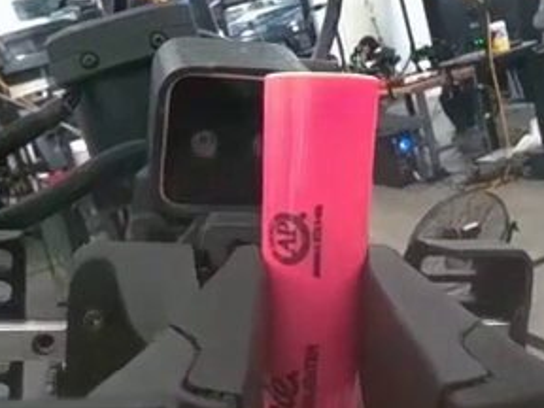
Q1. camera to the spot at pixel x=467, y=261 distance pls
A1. 0.6 ft

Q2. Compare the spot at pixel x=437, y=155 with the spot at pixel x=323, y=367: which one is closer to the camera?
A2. the spot at pixel x=323, y=367

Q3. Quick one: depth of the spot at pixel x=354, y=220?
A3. 0.3 ft

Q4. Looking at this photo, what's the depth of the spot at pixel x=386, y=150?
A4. 18.5 ft

